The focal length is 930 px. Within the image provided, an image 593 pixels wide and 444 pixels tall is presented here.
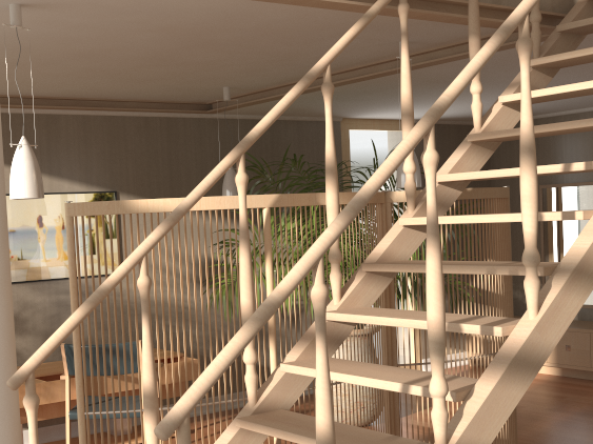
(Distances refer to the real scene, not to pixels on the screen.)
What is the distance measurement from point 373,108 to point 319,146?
0.68m

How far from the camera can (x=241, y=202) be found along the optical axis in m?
3.35

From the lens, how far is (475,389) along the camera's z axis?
9.07 ft

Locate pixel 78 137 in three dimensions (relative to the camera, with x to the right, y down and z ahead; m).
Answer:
(-1.60, -0.62, 6.83)

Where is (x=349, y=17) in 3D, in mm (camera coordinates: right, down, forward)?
(246, -965, 4485)

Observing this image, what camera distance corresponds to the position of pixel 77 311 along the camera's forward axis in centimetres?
295

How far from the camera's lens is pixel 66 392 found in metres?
5.56

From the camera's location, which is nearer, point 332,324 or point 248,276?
point 248,276

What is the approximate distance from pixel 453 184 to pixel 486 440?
1517 millimetres

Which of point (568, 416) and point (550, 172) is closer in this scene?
point (550, 172)

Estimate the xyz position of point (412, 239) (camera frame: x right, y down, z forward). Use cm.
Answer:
(47, 7, 384)

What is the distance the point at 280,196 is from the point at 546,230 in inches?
235

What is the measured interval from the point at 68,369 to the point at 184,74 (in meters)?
1.98

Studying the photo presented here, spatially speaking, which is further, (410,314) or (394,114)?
(394,114)

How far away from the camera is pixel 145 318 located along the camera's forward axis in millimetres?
3101

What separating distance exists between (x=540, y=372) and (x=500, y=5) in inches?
197

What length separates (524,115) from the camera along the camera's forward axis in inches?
113

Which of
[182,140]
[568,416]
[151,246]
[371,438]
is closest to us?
[371,438]

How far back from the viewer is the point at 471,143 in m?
4.07

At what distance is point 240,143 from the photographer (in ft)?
11.0

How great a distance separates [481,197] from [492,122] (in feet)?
1.22

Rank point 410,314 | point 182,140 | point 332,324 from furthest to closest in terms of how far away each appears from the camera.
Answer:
point 182,140, point 332,324, point 410,314

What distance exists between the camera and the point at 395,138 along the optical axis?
882cm
